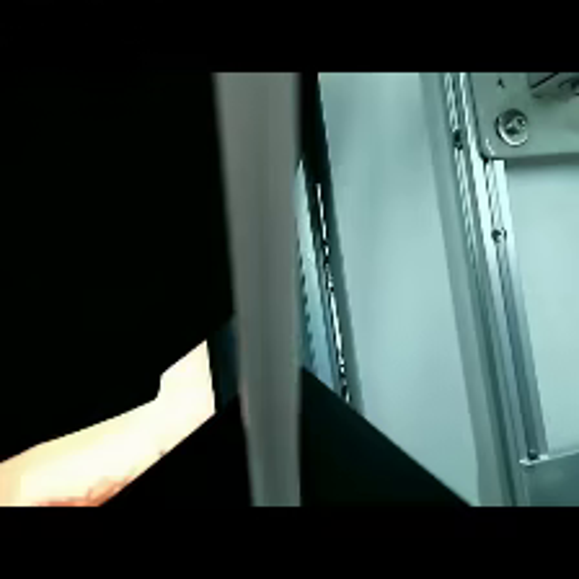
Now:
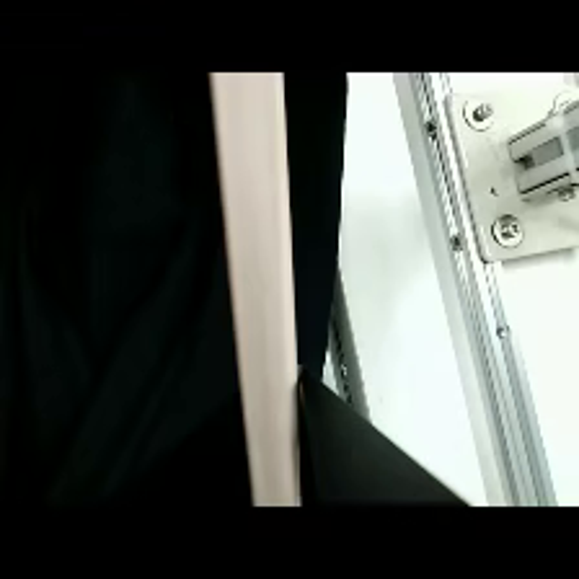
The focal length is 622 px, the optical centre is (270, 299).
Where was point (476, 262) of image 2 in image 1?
[476, 160]
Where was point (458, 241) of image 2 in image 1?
[459, 136]
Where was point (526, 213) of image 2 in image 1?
[534, 110]
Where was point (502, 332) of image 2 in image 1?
[498, 235]
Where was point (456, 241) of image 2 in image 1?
[456, 137]
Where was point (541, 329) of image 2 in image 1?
[542, 238]
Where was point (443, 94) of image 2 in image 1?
out of view
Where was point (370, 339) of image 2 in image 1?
[353, 231]
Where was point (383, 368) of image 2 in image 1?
[365, 262]
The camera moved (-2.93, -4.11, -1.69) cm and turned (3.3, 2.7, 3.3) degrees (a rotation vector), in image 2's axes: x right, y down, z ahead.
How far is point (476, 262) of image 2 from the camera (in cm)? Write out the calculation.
In image 1: (476, 160)
Lens distortion: small
With the camera's turn undone = (476, 160) rotated by (-3.3, -2.7, -3.3) degrees = (435, 188)
Parallax in y = 188 - 262 = -74 px
Pixels from centre = 188 - 299 = -111 px
Depth = (focal length * move down - pixels from centre * move ahead) / parallax = (622 * (-4.11) - (-111) * (-1.69)) / (-74) = (-2556.42 - 187.59) / (-74) = -2744.01 / (-74) = 37.1 cm
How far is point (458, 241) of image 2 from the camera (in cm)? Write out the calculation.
In image 1: (459, 136)
Lens distortion: small
With the camera's turn undone = (459, 136) rotated by (-3.3, -2.7, -3.3) degrees = (417, 166)
Parallax in y = 166 - 241 = -75 px
Pixels from centre = 166 - 299 = -133 px
Depth = (focal length * move down - pixels from centre * move ahead) / parallax = (622 * (-4.11) - (-133) * (-1.69)) / (-75) = (-2556.42 - 224.77) / (-75) = -2781.19 / (-75) = 37.1 cm
